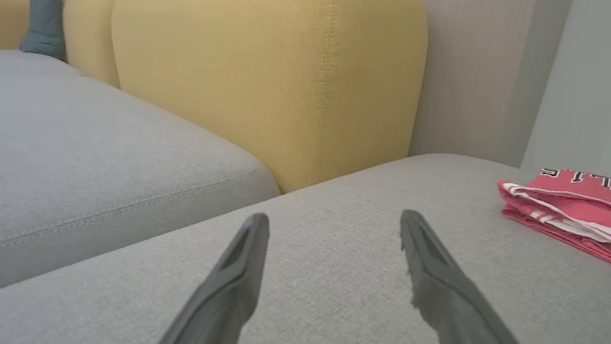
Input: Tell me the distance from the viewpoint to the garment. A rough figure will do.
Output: 0.29 meters
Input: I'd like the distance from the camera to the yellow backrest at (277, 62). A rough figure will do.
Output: 0.59 meters
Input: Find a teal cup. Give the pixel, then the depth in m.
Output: I'd need a view that shows the teal cup, and this one doesn't.
